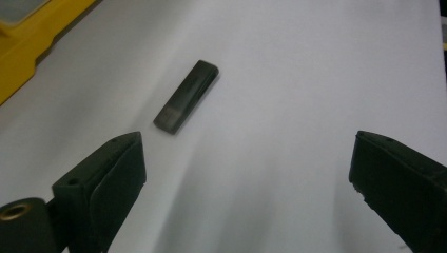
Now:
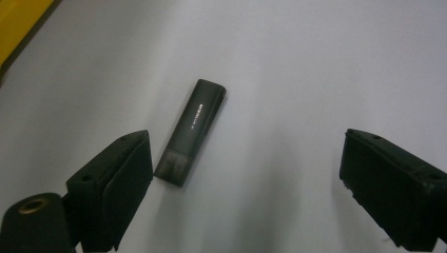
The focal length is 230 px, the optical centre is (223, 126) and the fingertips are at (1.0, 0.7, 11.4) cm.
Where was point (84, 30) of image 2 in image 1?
[116, 21]
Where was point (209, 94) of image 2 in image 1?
[205, 71]
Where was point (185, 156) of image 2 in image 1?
[179, 111]
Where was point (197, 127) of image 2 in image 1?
[192, 92]
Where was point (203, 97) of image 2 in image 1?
[200, 72]
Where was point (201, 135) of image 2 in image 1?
[194, 99]
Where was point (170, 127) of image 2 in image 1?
[170, 92]
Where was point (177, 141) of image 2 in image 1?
[175, 100]
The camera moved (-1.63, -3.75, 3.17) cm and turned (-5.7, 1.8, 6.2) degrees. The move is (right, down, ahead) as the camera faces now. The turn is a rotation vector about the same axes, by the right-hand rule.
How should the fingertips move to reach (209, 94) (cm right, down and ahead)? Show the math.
Same point in image 1: (205, 71)
Lens distortion: small
Corrected for the turn = (205, 71) rotated by (5.7, -1.8, -6.2) degrees = (190, 49)
Shift in y = 49 - 94 = -45 px
Pixels from centre = 49 - 126 = -77 px
Depth = (focal length · move down - pixels from centre · move ahead) / shift = (230 · (-3.75) - (-77) · 3.17) / (-45) = (-862.5 - (-244.09)) / (-45) = -618.41 / (-45) = 13.7 cm
Right of the camera = (x - centre x) · depth / focal length = (209 - 223) · 13.7 / 230 = -0.8 cm
Down from the camera = (y - centre y) · depth / focal length = (94 - 126) · 13.7 / 230 = -1.9 cm
From the fingertips = (right, down, depth) - fingertips = (-0.8, -1.9, 13.7) - (1.0, 0.7, 11.4) = (-1.8, -2.6, 2.3) cm
Is that point where the fingertips would close? no
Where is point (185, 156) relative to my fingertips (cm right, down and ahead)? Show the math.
Same point in image 1: (179, 111)
Lens distortion: small
Corrected for the turn = (179, 111) rotated by (5.7, -1.8, -6.2) degrees = (168, 93)
Shift in y = 93 - 156 = -63 px
Pixels from centre = 93 - 126 = -33 px
Depth = (focal length · move down - pixels from centre · move ahead) / shift = (230 · (-3.75) - (-33) · 3.17) / (-63) = (-862.5 - (-104.61)) / (-63) = -757.89 / (-63) = 12.0 cm
Right of the camera = (x - centre x) · depth / focal length = (185 - 223) · 12.0 / 230 = -2.0 cm
Down from the camera = (y - centre y) · depth / focal length = (156 - 126) · 12.0 / 230 = 1.6 cm
From the fingertips = (right, down, depth) - fingertips = (-2.0, 1.6, 12.0) - (1.0, 0.7, 11.4) = (-3.0, 0.9, 0.6) cm
Is that point where the fingertips would close? maybe
